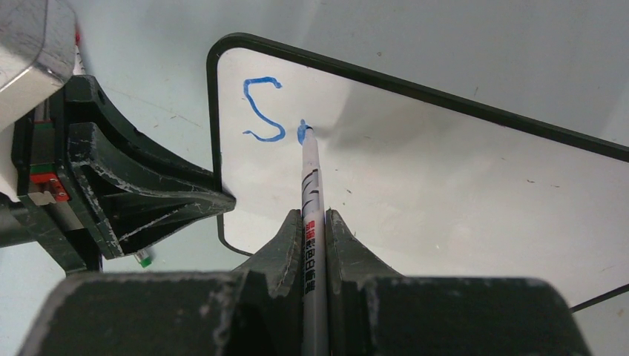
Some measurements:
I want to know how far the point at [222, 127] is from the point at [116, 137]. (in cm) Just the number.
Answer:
5.7
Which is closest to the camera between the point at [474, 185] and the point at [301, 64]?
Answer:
point at [301, 64]
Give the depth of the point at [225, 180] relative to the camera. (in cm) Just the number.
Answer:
23.0
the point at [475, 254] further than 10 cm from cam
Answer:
Yes.
